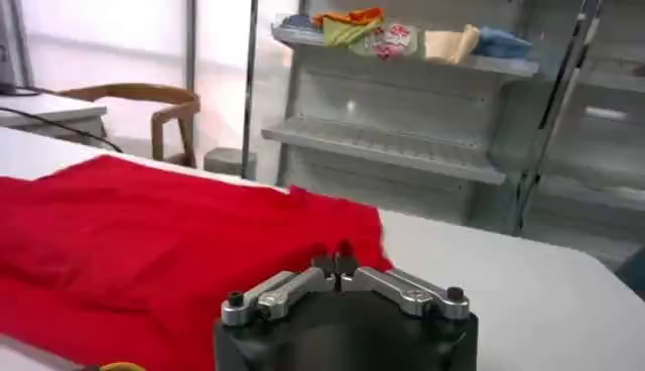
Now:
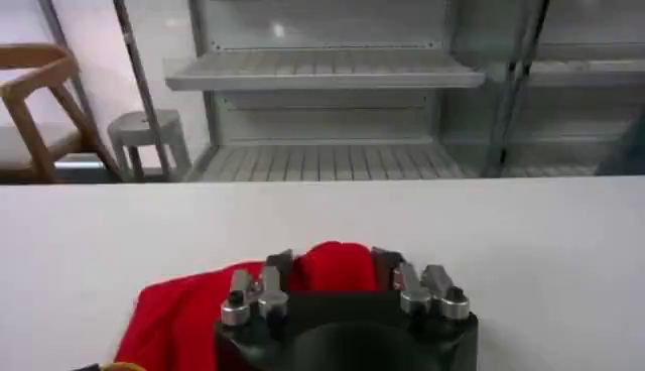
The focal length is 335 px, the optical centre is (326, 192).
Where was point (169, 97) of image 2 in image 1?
[260, 142]
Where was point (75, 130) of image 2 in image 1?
[182, 152]
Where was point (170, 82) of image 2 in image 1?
[264, 132]
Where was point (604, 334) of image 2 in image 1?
[465, 283]
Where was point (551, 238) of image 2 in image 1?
[468, 252]
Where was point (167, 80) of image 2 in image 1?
[262, 130]
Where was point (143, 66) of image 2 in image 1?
[251, 118]
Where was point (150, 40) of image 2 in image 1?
[260, 102]
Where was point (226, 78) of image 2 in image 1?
[304, 137]
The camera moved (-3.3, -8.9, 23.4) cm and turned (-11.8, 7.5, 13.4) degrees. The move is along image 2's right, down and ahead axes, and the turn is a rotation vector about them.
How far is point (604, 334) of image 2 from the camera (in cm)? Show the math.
In image 1: (465, 283)
Lens distortion: small
Without the rotation = (465, 283) rotated by (11.8, -7.5, -13.4) degrees = (422, 183)
Shift in x = 422 - 604 = -182 px
Pixels from centre = 422 - 326 = 96 px
Depth = (focal length × move right - pixels from centre × move ahead) / shift = (335 × (-3.3) - 96 × 23.4) / (-182) = (-1105.5 - 2246.4) / (-182) = -3351.9 / (-182) = 18.4 cm
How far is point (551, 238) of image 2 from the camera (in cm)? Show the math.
In image 1: (468, 252)
Lens distortion: small
Without the rotation = (468, 252) rotated by (11.8, -7.5, -13.4) degrees = (420, 154)
Shift in x = 420 - 551 = -131 px
Pixels from centre = 420 - 326 = 94 px
Depth = (focal length × move right - pixels from centre × move ahead) / shift = (335 × (-3.3) - 94 × 23.4) / (-131) = (-1105.5 - 2199.6) / (-131) = -3305.1 / (-131) = 25.2 cm
